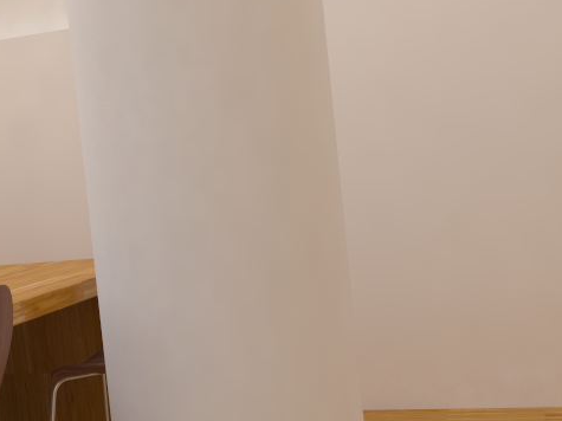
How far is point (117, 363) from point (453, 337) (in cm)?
191

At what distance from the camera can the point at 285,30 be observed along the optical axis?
1.62m

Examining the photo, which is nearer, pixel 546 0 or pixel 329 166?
pixel 329 166

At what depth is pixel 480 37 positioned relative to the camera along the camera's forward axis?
3313mm

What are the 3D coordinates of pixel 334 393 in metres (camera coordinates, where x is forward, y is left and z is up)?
(1.67, -0.08, -0.29)

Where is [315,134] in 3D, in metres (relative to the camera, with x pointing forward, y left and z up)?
(1.66, -0.05, 0.12)

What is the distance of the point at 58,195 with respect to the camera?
3.71m

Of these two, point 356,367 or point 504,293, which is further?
point 504,293

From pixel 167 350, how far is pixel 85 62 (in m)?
0.47

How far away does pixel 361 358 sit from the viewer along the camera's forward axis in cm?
348

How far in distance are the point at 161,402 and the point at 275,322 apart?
0.22 m

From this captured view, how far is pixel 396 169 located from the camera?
11.2 feet

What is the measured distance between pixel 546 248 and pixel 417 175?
1.46 ft

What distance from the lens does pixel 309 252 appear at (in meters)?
1.64

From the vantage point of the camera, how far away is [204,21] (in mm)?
1563

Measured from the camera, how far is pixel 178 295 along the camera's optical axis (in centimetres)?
159

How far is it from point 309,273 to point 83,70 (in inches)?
19.0

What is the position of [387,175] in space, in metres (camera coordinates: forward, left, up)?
(3.41, -0.34, 0.11)

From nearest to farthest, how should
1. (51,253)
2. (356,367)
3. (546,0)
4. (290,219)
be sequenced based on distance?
(290,219) < (356,367) < (546,0) < (51,253)

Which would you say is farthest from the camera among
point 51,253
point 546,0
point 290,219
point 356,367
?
point 51,253

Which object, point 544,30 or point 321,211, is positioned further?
point 544,30

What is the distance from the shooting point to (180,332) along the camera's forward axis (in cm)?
159

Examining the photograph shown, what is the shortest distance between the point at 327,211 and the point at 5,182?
7.68ft
